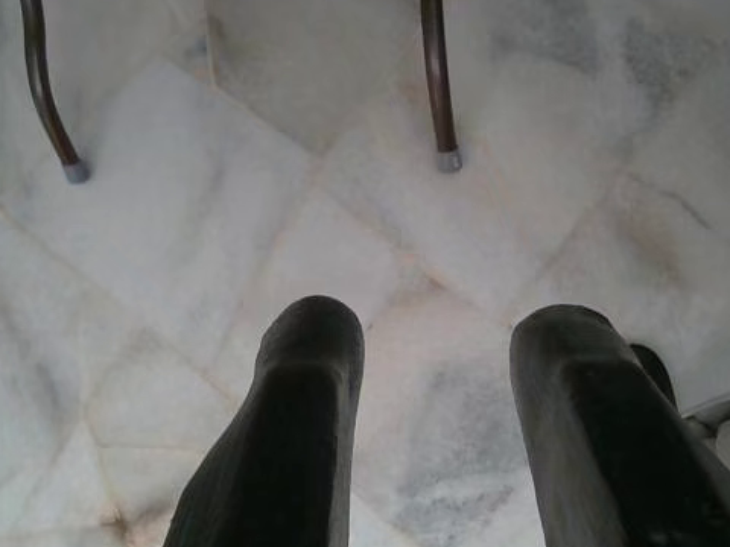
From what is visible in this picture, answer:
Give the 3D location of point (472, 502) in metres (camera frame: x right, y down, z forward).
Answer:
(0.111, 0.237, 0.634)

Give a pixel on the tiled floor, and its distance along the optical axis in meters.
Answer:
[285,228], 0.701 meters

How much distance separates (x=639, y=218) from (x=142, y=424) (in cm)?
59.0

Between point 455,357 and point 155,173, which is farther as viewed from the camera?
point 155,173

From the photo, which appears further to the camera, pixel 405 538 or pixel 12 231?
pixel 12 231

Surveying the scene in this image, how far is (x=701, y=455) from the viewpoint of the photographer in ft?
0.21

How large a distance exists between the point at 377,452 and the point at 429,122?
1.173ft

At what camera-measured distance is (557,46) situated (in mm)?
652

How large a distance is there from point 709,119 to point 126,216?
25.30 inches

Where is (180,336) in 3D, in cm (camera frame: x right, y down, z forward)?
(-21.1, 7.2, 72.1)

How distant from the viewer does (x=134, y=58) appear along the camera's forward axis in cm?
76.5

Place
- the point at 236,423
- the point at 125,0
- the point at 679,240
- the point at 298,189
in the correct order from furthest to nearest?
the point at 125,0
the point at 298,189
the point at 679,240
the point at 236,423

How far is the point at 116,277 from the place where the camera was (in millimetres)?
747

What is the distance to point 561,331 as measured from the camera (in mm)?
87

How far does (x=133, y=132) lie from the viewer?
0.76 metres

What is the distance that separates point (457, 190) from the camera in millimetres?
661

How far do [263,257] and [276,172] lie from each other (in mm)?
96

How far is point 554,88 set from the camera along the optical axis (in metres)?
0.65
